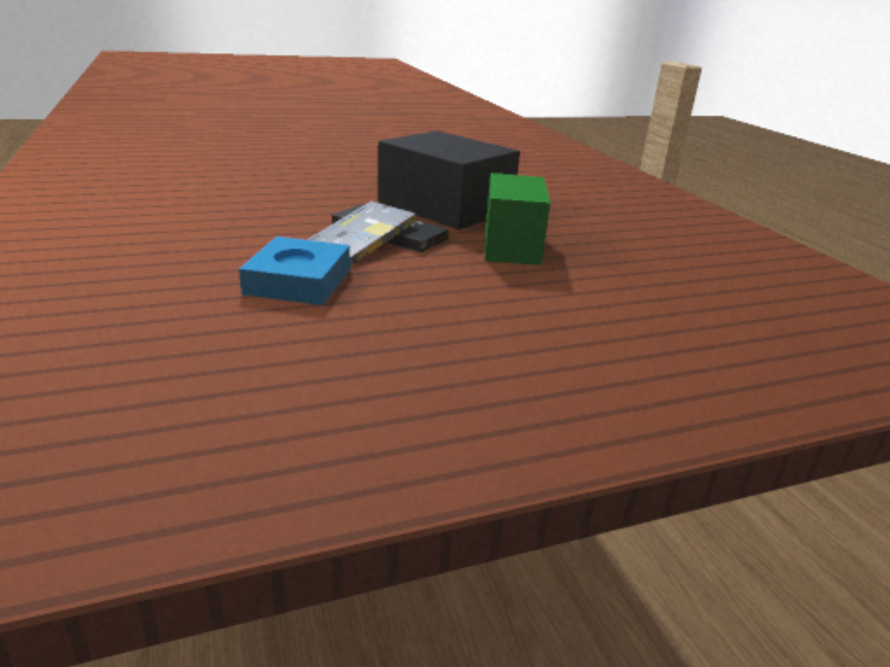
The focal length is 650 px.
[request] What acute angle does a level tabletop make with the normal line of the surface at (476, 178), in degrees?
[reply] about 0 deg
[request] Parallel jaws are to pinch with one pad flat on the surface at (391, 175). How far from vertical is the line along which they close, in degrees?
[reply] about 90 deg
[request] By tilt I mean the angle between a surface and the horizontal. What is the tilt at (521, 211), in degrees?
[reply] about 90 deg
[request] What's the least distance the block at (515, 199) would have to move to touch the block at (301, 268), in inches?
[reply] about 4.4in
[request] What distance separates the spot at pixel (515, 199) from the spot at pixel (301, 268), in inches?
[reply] about 7.1in
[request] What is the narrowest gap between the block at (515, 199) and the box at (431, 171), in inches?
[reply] about 0.6in
